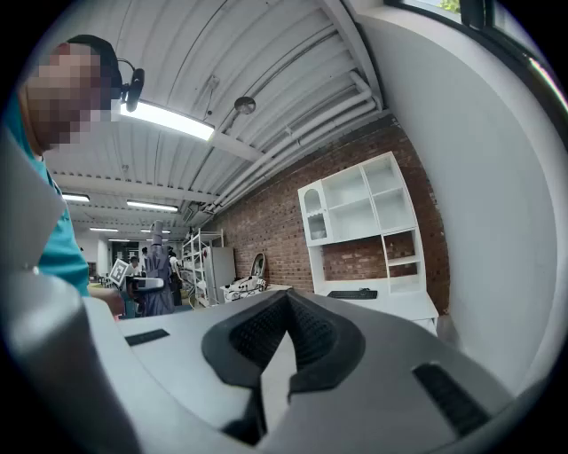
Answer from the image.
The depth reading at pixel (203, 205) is 3.58m.
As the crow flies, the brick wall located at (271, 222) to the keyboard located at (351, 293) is 1.59m.
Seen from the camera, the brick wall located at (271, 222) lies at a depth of 2.24m.
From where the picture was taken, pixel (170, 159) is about 1.76m away.
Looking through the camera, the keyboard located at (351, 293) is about 1.07m away.
